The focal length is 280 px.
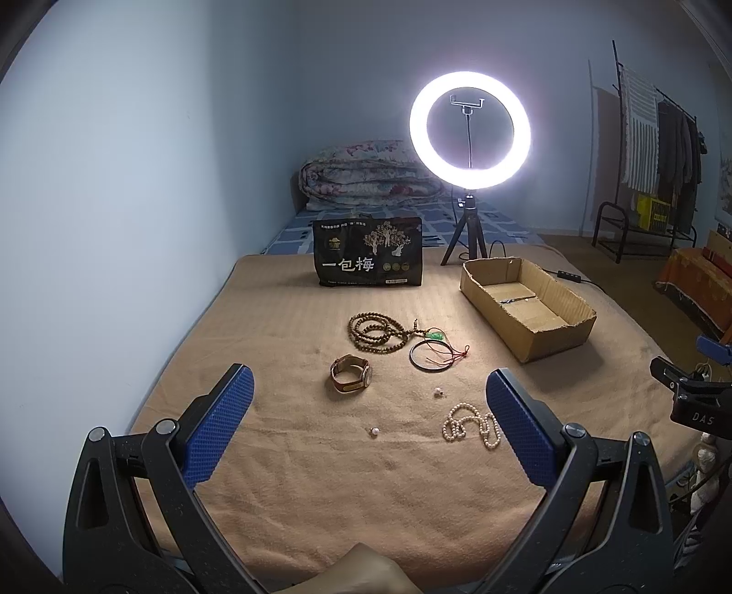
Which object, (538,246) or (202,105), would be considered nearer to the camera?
(202,105)

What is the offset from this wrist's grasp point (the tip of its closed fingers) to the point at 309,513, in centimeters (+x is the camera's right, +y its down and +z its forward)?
(-6.0, 19.8, 8.8)

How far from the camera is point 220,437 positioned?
3.04 inches

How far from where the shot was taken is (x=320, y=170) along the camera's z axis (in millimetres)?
1240

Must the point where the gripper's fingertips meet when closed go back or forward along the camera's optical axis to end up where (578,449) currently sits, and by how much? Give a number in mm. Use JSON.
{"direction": "back", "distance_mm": 78}

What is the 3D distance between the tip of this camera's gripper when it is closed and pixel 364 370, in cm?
26.3

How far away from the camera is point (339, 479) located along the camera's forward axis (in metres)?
0.257

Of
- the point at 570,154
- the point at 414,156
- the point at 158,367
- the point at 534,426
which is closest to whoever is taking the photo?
the point at 534,426

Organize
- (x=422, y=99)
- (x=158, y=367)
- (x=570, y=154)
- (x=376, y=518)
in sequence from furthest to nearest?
(x=570, y=154) > (x=422, y=99) > (x=158, y=367) > (x=376, y=518)

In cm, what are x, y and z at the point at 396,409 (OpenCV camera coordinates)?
(3.9, 15.6, 34.2)

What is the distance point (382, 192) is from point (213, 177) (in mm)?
873

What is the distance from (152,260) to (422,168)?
3.915 ft

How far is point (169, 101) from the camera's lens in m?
0.370

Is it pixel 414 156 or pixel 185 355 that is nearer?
pixel 185 355

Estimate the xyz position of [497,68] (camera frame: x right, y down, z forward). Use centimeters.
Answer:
(87.8, -147.6, 130.5)

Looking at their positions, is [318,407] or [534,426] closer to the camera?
[534,426]

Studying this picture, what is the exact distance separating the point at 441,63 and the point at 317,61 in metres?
0.783

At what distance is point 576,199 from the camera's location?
5.730 feet

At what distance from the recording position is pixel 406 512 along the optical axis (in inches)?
8.55

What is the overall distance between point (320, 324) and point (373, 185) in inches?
38.61

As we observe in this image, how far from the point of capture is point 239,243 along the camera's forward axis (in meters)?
0.764

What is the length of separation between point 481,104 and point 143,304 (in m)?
0.734

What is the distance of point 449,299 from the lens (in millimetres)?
561

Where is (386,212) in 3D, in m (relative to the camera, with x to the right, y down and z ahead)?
(0.088, -0.348, 1.254)

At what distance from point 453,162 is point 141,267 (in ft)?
2.117

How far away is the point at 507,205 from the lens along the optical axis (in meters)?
1.824

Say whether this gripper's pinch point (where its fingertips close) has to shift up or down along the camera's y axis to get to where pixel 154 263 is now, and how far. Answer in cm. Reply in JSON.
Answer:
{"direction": "up", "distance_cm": 8.0}
